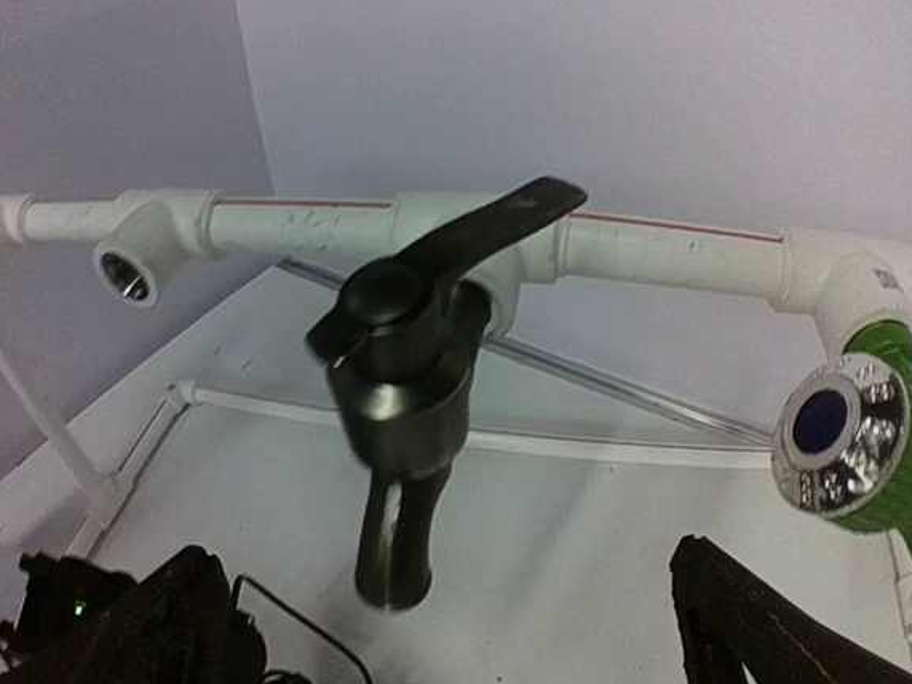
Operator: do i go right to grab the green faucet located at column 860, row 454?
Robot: yes
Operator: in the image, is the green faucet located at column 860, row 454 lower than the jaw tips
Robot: no
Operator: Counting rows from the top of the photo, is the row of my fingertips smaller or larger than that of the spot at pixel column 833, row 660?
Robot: smaller
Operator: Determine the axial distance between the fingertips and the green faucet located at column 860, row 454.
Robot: 0.005 m
